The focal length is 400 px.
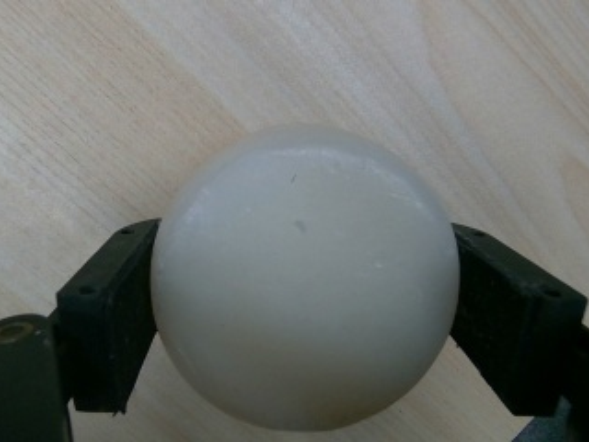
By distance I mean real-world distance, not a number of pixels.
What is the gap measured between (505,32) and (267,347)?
12.0cm

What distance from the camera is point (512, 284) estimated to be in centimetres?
7.4

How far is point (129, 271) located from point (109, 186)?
2.01 inches

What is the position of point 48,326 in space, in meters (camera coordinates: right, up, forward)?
(-0.040, -0.017, 0.061)

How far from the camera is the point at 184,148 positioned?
115 millimetres

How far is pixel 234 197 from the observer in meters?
0.07

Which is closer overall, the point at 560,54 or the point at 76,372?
the point at 76,372

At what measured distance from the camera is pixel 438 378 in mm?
140

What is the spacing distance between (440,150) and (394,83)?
25 mm

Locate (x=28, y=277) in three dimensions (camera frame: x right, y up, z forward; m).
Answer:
(-0.078, -0.017, 0.111)

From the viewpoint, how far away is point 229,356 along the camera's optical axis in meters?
0.08

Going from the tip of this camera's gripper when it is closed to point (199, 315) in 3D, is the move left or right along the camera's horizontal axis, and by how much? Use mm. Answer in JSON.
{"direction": "left", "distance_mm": 18}

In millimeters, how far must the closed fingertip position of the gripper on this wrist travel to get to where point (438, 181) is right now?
53

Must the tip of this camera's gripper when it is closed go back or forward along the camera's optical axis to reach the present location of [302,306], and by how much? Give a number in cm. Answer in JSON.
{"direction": "back", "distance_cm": 3.7}

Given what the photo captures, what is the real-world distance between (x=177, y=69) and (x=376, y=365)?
0.09 m

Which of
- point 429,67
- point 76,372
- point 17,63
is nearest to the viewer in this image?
point 76,372

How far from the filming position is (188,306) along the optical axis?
0.08 meters

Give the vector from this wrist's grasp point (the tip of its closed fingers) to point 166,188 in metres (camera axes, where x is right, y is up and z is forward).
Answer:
(-0.037, 0.016, 0.003)

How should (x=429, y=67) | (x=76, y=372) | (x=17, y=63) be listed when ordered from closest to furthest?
(x=76, y=372), (x=17, y=63), (x=429, y=67)

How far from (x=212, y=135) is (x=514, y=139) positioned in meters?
0.10

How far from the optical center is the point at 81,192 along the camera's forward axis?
11.1cm

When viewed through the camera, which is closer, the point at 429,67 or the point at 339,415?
the point at 339,415

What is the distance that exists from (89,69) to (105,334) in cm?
8.1

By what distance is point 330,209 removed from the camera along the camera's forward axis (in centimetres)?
7.5

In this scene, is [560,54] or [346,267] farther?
[560,54]

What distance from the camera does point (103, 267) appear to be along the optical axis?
0.07 meters

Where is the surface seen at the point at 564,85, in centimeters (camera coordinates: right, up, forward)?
(8.6, 4.3, 13.5)
